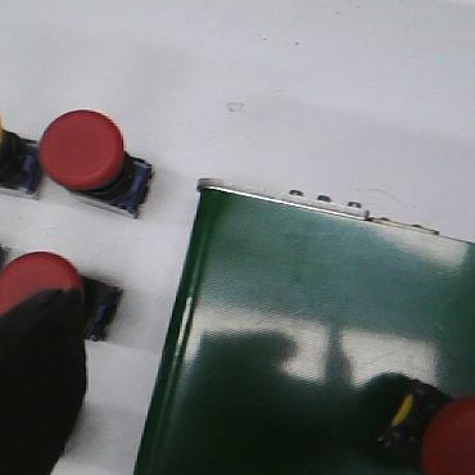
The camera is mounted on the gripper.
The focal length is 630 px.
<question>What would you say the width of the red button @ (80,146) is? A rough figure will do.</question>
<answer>0.04 m</answer>
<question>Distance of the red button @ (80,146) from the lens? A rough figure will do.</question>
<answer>0.29 m</answer>
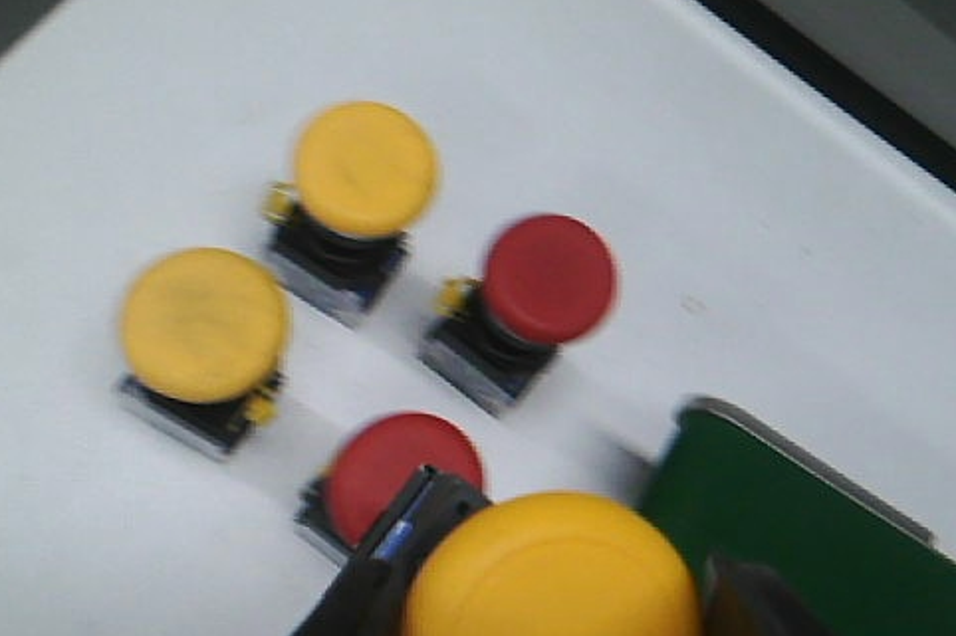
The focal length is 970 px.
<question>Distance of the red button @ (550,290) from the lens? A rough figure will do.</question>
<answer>0.26 m</answer>
